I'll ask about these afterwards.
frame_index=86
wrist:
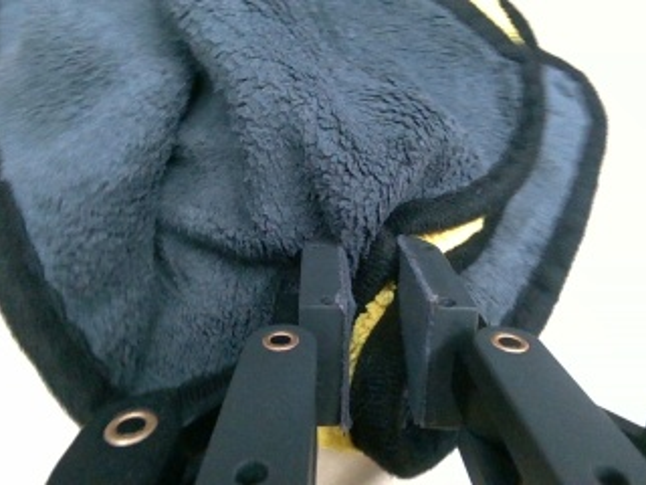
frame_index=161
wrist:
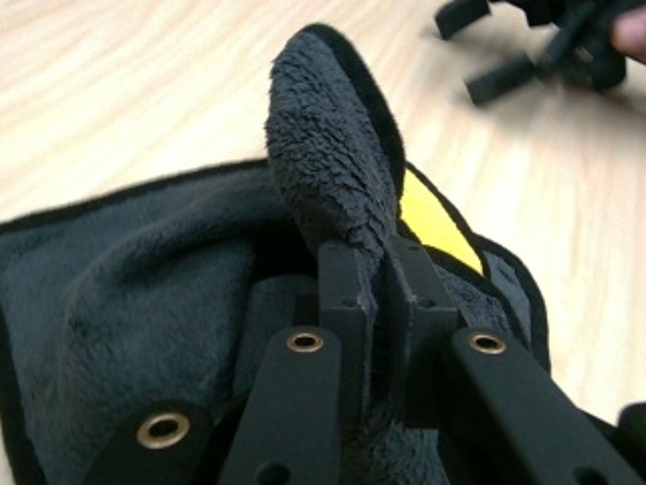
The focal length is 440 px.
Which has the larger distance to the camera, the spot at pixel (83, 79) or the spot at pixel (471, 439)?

spot at pixel (83, 79)

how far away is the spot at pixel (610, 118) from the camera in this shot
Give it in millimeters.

332

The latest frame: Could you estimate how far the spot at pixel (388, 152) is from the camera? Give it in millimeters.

123

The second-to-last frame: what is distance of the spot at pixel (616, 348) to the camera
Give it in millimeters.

121

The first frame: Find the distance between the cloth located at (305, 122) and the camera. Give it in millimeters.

109

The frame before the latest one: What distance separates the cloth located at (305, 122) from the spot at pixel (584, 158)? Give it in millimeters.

99

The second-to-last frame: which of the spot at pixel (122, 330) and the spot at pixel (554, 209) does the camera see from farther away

spot at pixel (554, 209)

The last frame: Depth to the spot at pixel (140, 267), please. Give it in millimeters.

140

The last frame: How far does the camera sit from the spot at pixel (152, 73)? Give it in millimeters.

251

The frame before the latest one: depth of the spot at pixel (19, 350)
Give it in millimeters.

95

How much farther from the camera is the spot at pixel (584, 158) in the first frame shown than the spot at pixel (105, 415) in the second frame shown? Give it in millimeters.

39

